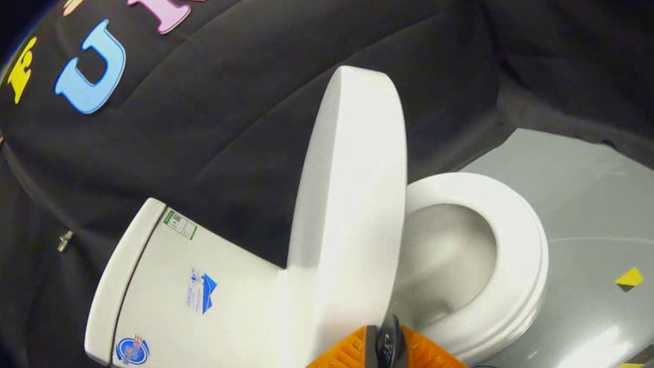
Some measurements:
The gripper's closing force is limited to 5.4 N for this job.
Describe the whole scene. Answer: A white toilet with its lid raised stands on a grey floor in front of dark fabric. Colourful letters are attached to the fabric, and there are blue and green stickers or markings on the toilet's tank. Orange gripper parts show at the bottom edge of the photo.
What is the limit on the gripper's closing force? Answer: 5.4 N
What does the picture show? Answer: It shows a white toilet with its lid up against a black cloth backdrop, seen from above a gripper with orange parts.
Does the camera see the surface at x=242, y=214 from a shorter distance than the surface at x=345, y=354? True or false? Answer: false
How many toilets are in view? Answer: There is one toilet in view.
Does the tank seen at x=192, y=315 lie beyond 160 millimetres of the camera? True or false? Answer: true
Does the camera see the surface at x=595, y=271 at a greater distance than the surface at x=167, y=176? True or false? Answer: false
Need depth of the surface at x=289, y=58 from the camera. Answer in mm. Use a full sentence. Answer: The surface at x=289, y=58 lies at roughly 689 millimetres from the camera.
